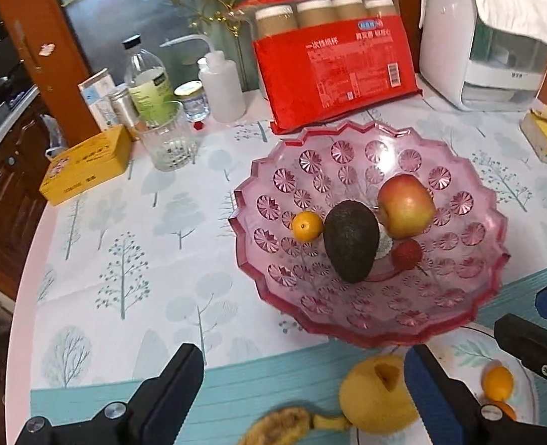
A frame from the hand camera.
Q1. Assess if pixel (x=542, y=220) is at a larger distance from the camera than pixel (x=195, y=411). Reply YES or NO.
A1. YES.

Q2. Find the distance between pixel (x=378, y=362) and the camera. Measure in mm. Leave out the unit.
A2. 214

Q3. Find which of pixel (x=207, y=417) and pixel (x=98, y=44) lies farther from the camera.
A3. pixel (x=98, y=44)

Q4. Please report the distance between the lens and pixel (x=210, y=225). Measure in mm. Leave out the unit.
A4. 384

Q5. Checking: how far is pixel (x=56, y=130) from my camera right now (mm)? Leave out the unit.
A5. 1408

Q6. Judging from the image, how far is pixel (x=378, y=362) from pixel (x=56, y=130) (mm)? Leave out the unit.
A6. 1921

